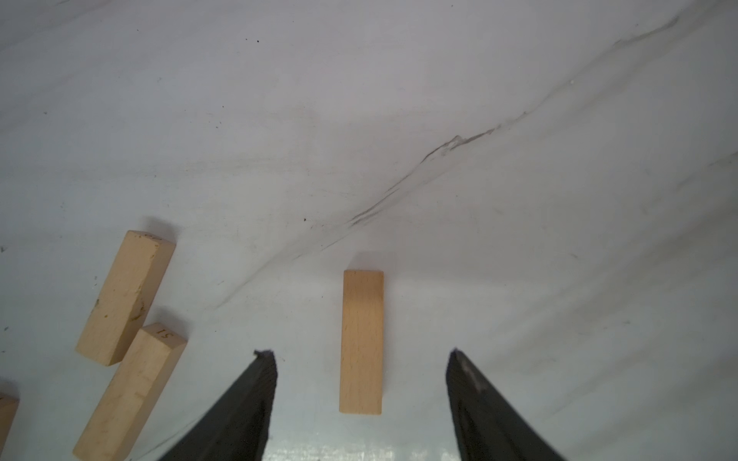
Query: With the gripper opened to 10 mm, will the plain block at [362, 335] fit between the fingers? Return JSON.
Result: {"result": false}
